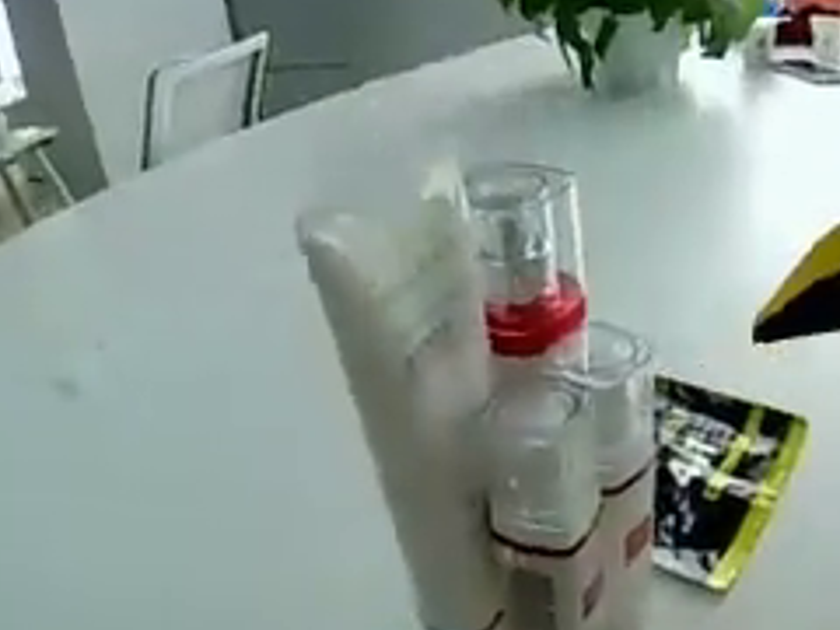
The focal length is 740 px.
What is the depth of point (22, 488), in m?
0.415
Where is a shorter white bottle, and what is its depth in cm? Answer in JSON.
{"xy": [533, 428], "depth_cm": 18.9}
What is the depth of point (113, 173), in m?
2.612
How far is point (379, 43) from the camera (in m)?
3.042
